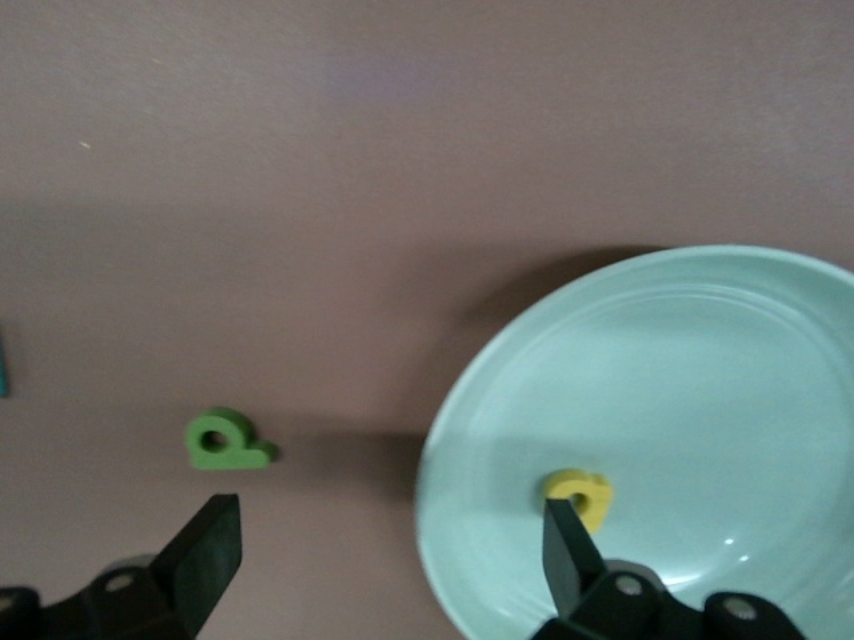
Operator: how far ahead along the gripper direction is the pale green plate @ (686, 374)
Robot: 3.8 cm.
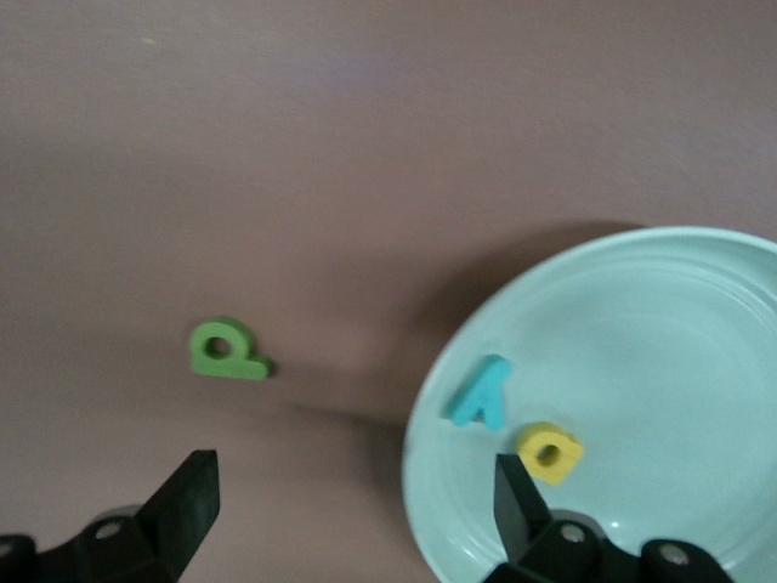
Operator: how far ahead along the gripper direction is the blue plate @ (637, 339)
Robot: 3.9 cm.
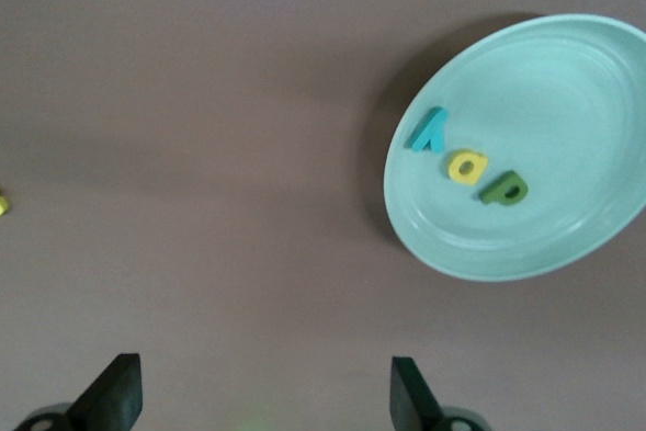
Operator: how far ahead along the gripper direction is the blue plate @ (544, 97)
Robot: 13.7 cm.
